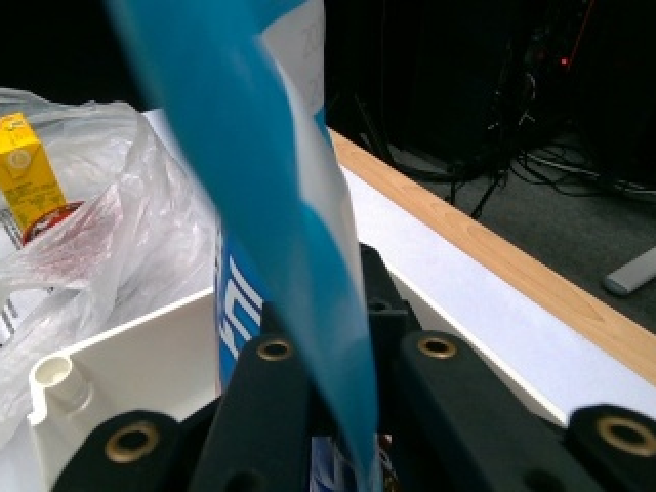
Relative to the camera, point (468, 80) sits at a depth of 4.9 ft.
Seen from the camera, of point (279, 349) and point (413, 224) the further one is point (413, 224).
Measured from the camera, point (556, 175) is 5.7 ft away.
distance from point (468, 80) to point (413, 224) is roughly 4.1 ft
Point (556, 175) and point (353, 46) are 3.0 ft apart.
From point (279, 349) to point (21, 398) it is 0.7 ft.
From the lens, point (21, 398) is about 0.7 ft away.
The camera is separated from point (353, 46) by 4.7 ft.
